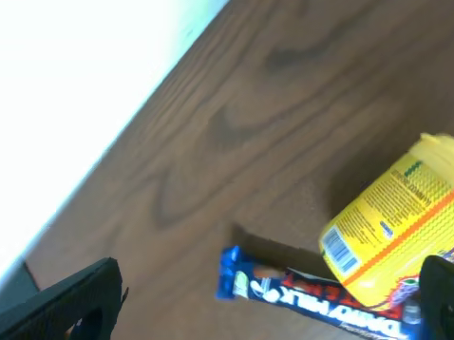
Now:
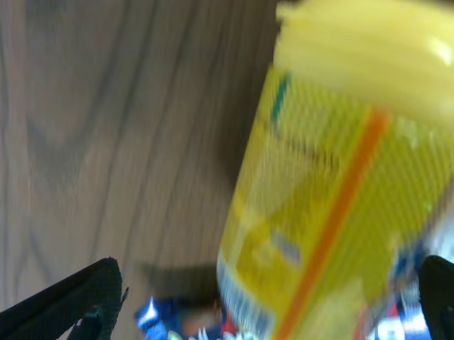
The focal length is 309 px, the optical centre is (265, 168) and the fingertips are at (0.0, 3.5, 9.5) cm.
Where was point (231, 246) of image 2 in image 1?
[347, 223]
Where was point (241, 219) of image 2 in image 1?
[362, 211]
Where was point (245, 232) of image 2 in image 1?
[362, 218]
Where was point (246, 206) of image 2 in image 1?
[369, 208]
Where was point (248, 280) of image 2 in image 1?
[353, 241]
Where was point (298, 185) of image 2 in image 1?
[407, 204]
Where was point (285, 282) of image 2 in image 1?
[375, 248]
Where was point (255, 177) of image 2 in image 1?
[382, 196]
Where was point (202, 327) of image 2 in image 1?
[268, 276]
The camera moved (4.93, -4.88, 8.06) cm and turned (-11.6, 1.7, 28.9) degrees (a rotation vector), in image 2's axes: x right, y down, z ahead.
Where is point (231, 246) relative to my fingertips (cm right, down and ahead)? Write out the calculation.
Same point in image 1: (347, 223)
Lens distortion: small
With the camera's turn undone = (347, 223) rotated by (11.6, -1.7, -28.9) degrees = (338, 119)
Shift in y = 119 − 246 = -127 px
Pixels from centre = 119 − 168 = -49 px
Depth = (focal length × move down − pixels from centre × move ahead) / shift = (309 × (-4.88) − (-49) × 8.06) / (-127) = (-1507.92 − (-394.94)) / (-127) = -1112.98 / (-127) = 8.8 cm
Right of the camera = (x − centre x) × depth / focal length = (231 − 265) × 8.8 / 309 = -1.0 cm
Down from the camera = (y − centre y) × depth / focal length = (246 − 168) × 8.8 / 309 = 2.2 cm
From the fingertips = (right, down, depth) − fingertips = (-1.0, 2.2, 8.8) − (0.0, 3.5, 9.5) = (-1.0, -1.3, -0.7) cm
Would closing now pinch that exact spot? maybe
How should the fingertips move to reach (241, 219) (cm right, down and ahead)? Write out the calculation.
Same point in image 1: (362, 211)
Lens distortion: small
With the camera's turn undone = (362, 211) rotated by (11.6, -1.7, -28.9) degrees = (346, 101)
Shift in y = 101 − 219 = -118 px
Pixels from centre = 101 − 168 = -67 px
Depth = (focal length × move down − pixels from centre × move ahead) / shift = (309 × (-4.88) − (-67) × 8.06) / (-118) = (-1507.92 − (-540.02)) / (-118) = -967.9 / (-118) = 8.2 cm
Right of the camera = (x − centre x) × depth / focal length = (241 − 265) × 8.2 / 309 = -0.6 cm
Down from the camera = (y − centre y) × depth / focal length = (219 − 168) × 8.2 / 309 = 1.4 cm
From the fingertips = (right, down, depth) − fingertips = (-0.6, 1.4, 8.2) − (0.0, 3.5, 9.5) = (-0.6, -2.1, -1.3) cm
Would closing now pinch that exact spot? no
